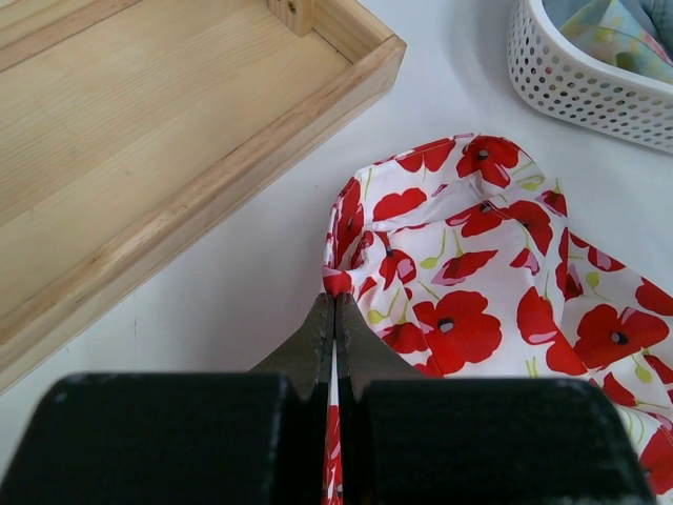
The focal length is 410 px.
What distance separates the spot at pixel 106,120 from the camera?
33.3 centimetres
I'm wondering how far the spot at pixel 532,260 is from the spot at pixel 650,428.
13.1 centimetres
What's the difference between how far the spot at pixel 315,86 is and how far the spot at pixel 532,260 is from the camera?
9.5 centimetres
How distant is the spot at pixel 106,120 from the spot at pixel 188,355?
20.4 centimetres
